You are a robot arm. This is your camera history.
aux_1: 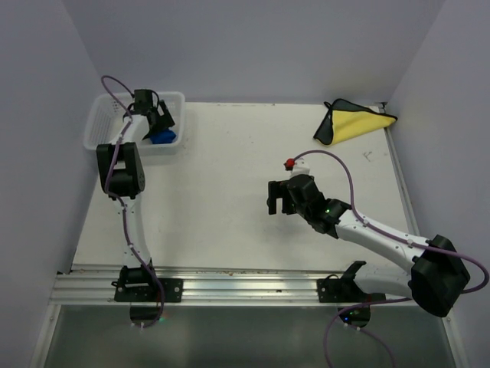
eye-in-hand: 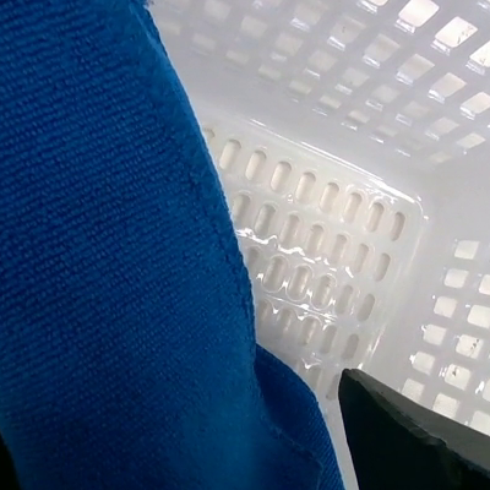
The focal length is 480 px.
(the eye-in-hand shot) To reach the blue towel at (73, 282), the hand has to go left.
